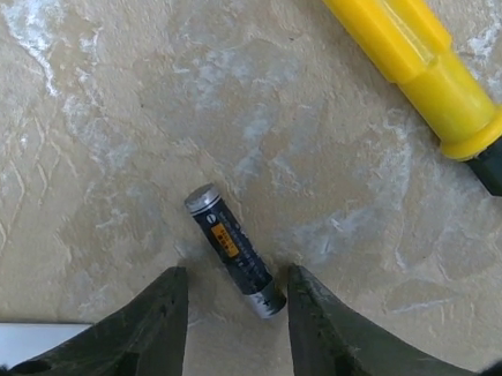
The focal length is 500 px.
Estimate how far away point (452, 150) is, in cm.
12.9
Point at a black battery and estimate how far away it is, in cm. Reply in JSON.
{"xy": [234, 249], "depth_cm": 14.1}
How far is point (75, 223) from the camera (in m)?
0.15
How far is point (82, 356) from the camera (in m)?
0.08
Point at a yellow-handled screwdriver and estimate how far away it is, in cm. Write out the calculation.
Pixel: (391, 32)
Edge pixels: (422, 116), (472, 76)
Span in the image = √((472 - 422)² + (116 - 76)²) = 64 px
Real span ≈ 1.5 cm
Depth = focal length · real span / span in the image = 500 · 1.5 / 64 = 11.7 cm
